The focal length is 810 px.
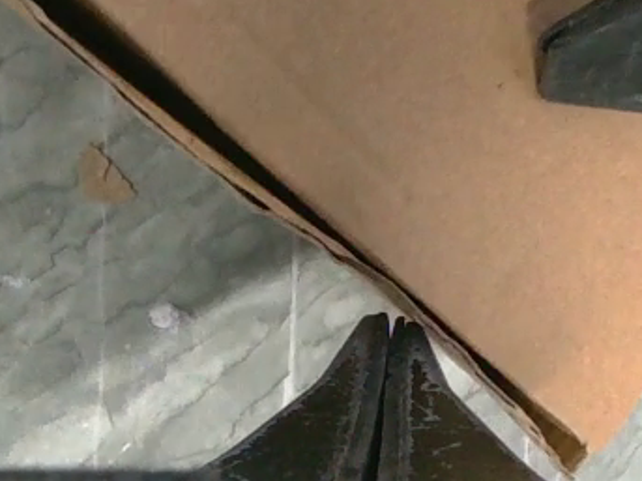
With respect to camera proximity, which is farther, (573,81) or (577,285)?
(577,285)

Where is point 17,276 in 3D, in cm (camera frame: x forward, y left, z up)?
(15.2, 5.3, -0.6)

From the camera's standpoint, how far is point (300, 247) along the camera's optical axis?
17.5cm

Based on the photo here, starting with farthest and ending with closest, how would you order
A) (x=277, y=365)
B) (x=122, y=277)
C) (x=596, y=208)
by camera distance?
(x=277, y=365) → (x=122, y=277) → (x=596, y=208)

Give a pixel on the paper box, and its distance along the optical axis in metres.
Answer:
(347, 12), 0.107 metres

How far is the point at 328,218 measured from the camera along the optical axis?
4.51 inches

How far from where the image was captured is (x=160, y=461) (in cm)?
17.6

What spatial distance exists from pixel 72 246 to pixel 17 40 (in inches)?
1.46

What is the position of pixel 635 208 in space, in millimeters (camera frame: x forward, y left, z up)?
(140, -57, 6)

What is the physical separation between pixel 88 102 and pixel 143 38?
54 millimetres

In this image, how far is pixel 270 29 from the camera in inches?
4.05

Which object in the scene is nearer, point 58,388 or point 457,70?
point 457,70

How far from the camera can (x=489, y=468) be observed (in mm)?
80

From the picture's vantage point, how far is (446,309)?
128 millimetres

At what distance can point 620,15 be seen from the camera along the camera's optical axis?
4.23 inches

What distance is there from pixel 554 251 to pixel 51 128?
8.9 centimetres

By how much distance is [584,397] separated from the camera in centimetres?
14.8

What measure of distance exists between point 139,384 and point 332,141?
81 millimetres
